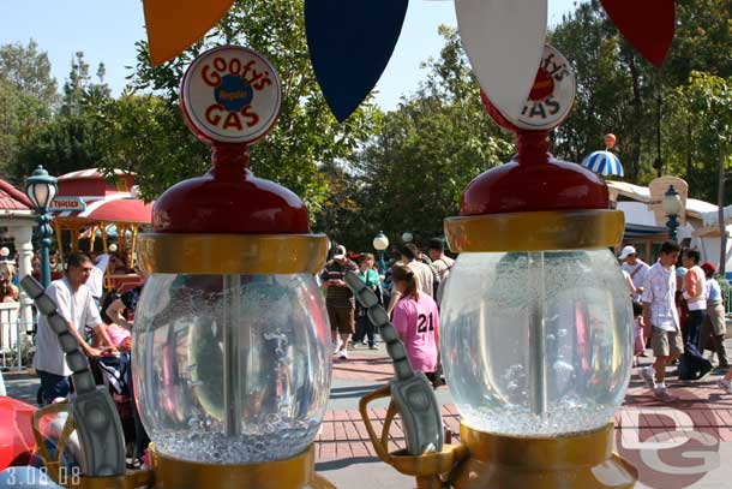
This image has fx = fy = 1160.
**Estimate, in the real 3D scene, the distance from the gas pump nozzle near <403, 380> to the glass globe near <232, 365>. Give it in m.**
About 0.40 m.

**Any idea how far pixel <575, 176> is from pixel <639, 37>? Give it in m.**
About 0.36 m.

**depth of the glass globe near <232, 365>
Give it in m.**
About 2.68 m.

